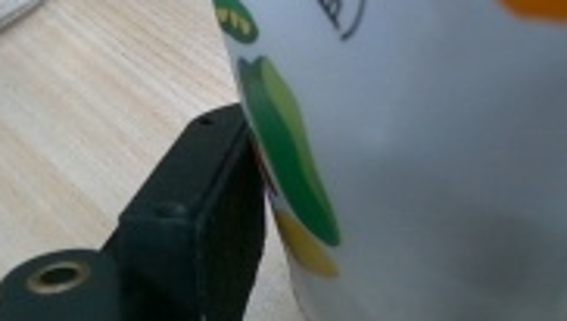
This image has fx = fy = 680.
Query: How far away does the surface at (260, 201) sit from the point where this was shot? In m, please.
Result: Close to 0.092 m.
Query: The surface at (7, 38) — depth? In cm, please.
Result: Approximately 18.9 cm.
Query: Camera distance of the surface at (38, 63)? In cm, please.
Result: Its depth is about 18.2 cm.
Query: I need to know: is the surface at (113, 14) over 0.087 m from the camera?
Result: yes
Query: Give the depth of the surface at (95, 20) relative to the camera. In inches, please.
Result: 7.5 in.
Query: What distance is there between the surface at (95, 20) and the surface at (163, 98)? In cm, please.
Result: Estimated: 3.8 cm.
